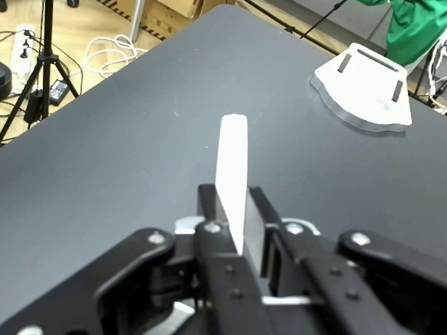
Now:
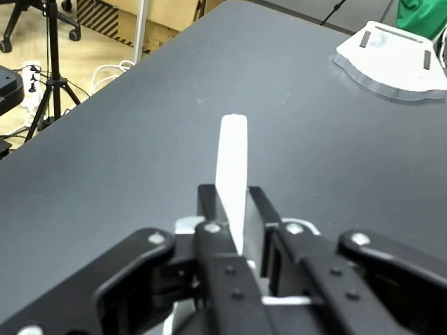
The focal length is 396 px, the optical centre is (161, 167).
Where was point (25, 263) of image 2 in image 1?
out of view
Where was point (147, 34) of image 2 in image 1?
[146, 11]
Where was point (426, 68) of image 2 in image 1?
[394, 100]
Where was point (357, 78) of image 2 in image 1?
[328, 103]
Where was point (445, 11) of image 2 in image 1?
[433, 32]
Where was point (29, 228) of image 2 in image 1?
[3, 229]
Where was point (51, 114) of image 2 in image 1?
[40, 86]
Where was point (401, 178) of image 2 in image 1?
[346, 209]
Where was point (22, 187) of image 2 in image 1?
[1, 188]
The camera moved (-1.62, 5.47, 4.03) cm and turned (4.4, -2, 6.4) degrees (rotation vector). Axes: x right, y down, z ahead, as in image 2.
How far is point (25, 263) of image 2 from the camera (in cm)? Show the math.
Match in image 1: out of view, so can't triangulate
Depth by eye ≈ 33.4 cm
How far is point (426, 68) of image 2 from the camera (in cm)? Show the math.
Match in image 1: (394, 100)
Lens distortion: small
Corrected for the turn = (394, 100) rotated by (-4.4, 2, -6.4) degrees = (402, 103)
Parallax in y = 103 - 68 = 35 px
Pixels from centre = 103 - 167 = -64 px
Depth = (focal length * move down - pixels from centre * move ahead) / parallax = (396 * 5.47 - (-64) * 4.03) / 35 = (2166.12 - (-257.92)) / 35 = 2424.04 / 35 = 69.3 cm
